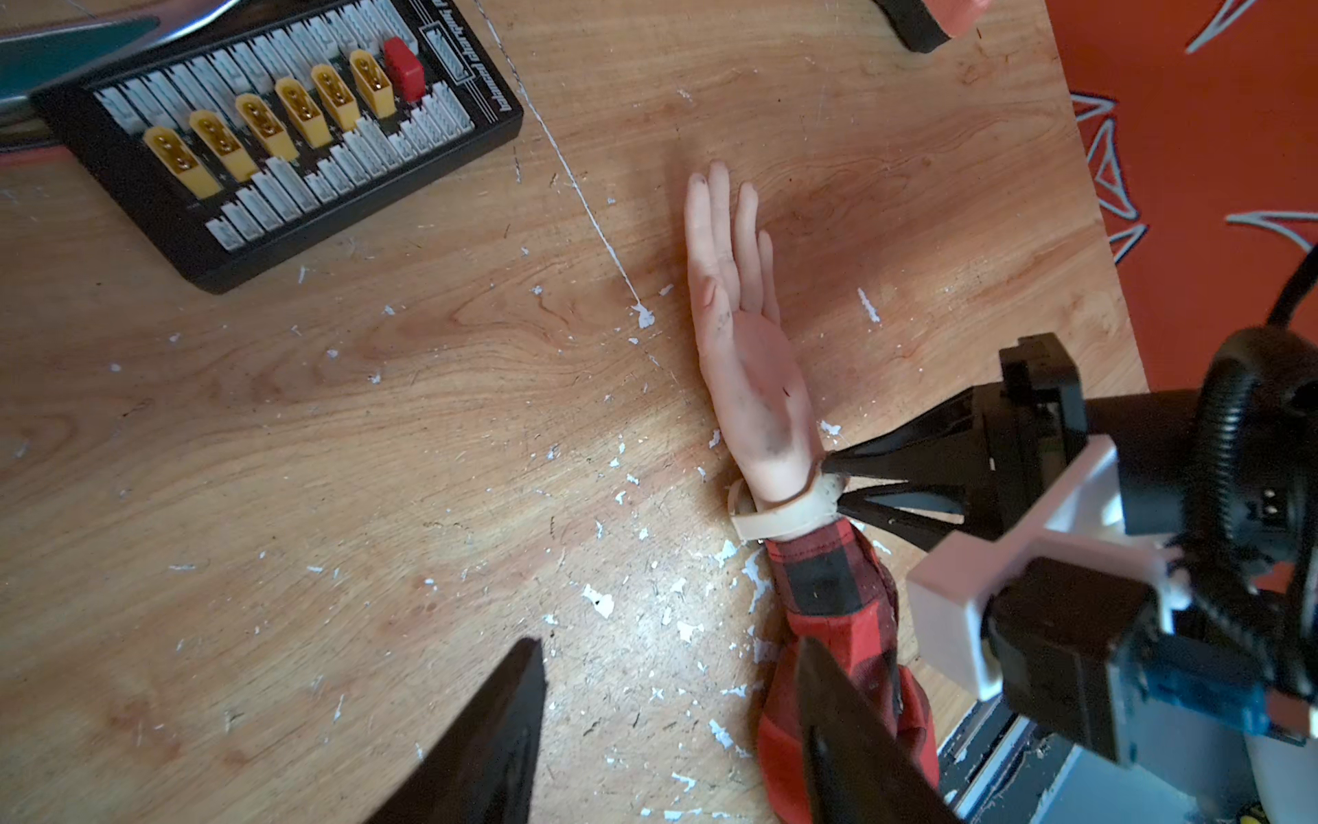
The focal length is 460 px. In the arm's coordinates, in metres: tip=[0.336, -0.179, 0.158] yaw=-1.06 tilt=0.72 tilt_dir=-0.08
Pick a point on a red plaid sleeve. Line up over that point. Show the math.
Red plaid sleeve: pixel (835, 585)
Going straight down, the gripper lands at: (539, 542)
Gap right in the picture ≈ 0.150 m
Gap up in the picture ≈ -0.028 m
Picture right, in the arm's axes = (cos(yaw), sin(yaw)) = (cos(-1.06), sin(-1.06)) = (0.489, -0.872)
Picture up, in the arm's axes = (-sin(yaw), cos(yaw)) = (0.872, 0.489)
Move = gap right · picture right + gap up · picture up = 0.150 · (0.489, -0.872) + (-0.028) · (0.872, 0.489) = (0.049, -0.144) m
Target = tip + move = (0.336, -0.179) + (0.049, -0.144) = (0.385, -0.323) m
Length of the move = √(0.049² + (-0.144)²) = 0.152 m
Lined up already (within 0.02 m)? 0.152 ≥ 0.02, so no
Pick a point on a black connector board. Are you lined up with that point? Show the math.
Black connector board: pixel (276, 124)
Going straight down, the gripper lands at: (539, 542)
Gap right in the picture ≈ -0.103 m
Gap up in the picture ≈ 0.151 m
Picture right, in the arm's axes = (cos(yaw), sin(yaw)) = (cos(-1.06), sin(-1.06)) = (0.489, -0.872)
Picture up, in the arm's axes = (-sin(yaw), cos(yaw)) = (0.872, 0.489)
Move = gap right · picture right + gap up · picture up = -0.103 · (0.489, -0.872) + 0.151 · (0.872, 0.489) = (0.081, 0.164) m
Target = tip + move = (0.336, -0.179) + (0.081, 0.164) = (0.417, -0.015) m
Length of the move = √(0.081² + 0.164²) = 0.183 m
Lined up (within 0.02 m)? 0.183 ≥ 0.02, so no
